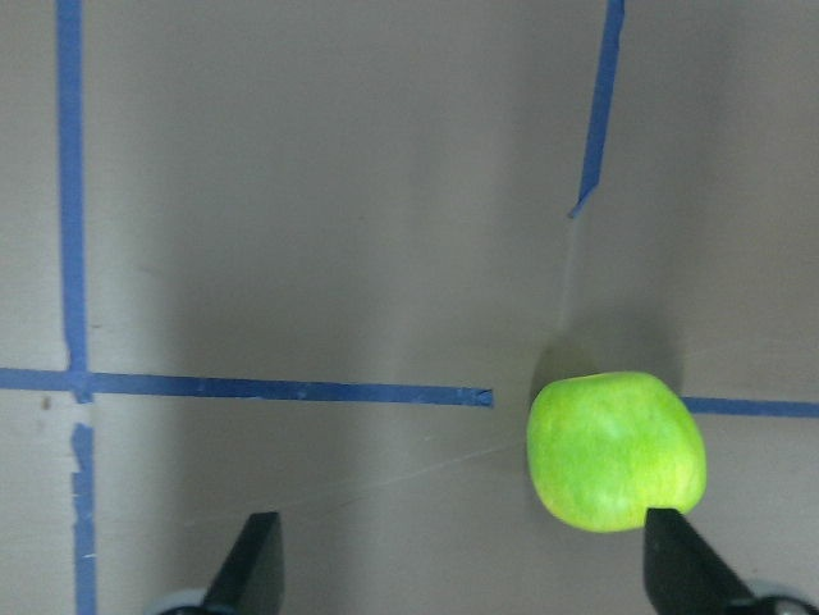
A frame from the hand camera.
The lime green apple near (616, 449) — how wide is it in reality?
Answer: 9 cm.
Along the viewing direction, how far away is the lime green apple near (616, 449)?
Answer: 28 cm.
